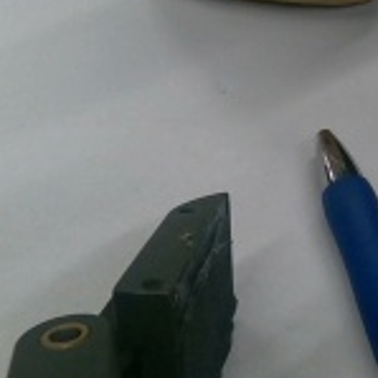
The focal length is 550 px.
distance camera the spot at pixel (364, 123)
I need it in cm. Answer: 13.4
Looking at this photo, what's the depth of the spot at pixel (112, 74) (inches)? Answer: 5.8
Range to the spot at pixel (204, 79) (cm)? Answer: 14.6
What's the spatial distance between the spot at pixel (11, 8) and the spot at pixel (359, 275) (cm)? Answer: 11.9
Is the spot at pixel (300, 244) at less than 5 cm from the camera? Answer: No
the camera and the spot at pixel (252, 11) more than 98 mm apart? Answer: Yes
